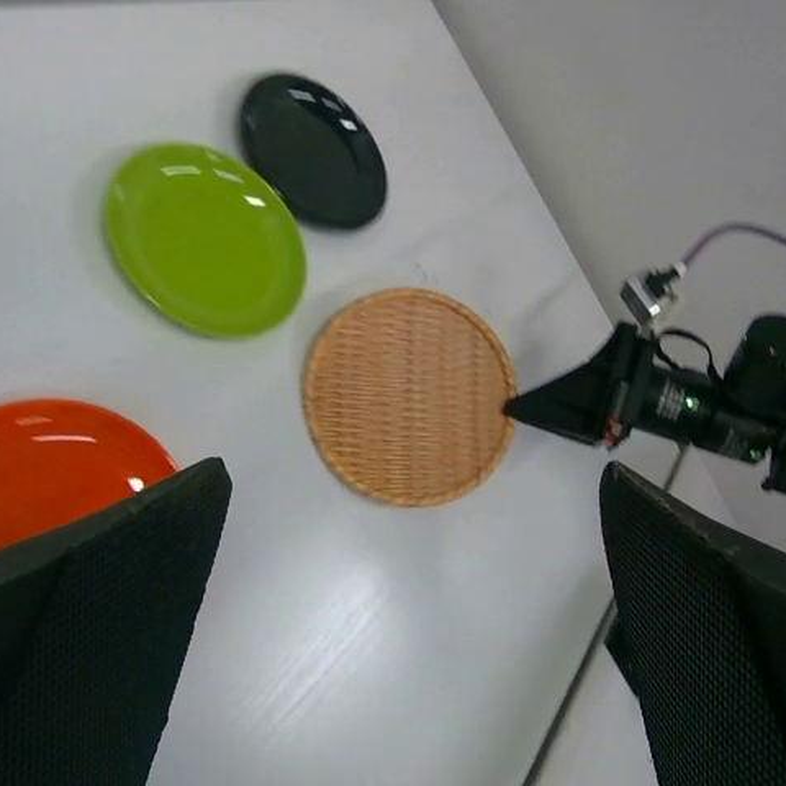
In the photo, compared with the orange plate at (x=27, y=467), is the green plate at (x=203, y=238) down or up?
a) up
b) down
a
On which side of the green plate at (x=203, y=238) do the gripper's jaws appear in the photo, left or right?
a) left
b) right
b
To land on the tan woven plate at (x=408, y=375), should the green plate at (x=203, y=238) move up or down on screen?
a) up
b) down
b
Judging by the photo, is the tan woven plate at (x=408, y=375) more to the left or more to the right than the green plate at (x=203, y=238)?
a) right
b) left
a
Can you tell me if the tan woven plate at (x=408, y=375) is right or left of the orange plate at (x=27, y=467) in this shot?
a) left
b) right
b
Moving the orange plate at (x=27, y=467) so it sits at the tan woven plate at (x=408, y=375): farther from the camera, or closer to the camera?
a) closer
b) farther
b
